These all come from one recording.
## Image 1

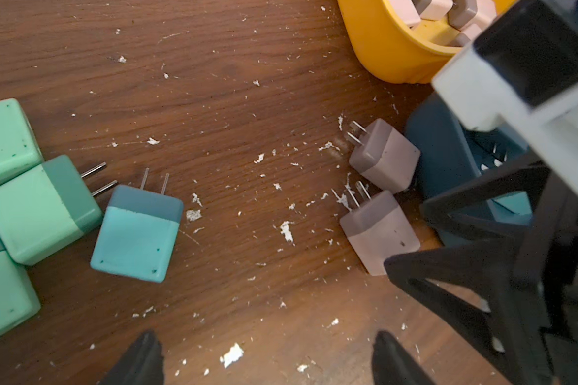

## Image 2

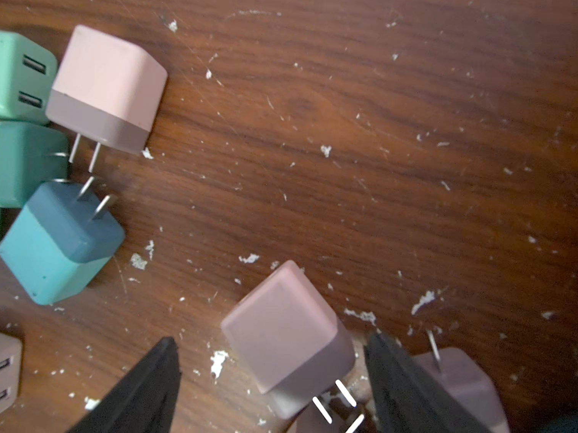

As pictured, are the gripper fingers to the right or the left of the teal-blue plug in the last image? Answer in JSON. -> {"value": "right"}
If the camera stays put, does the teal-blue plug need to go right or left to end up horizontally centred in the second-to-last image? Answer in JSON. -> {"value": "right"}
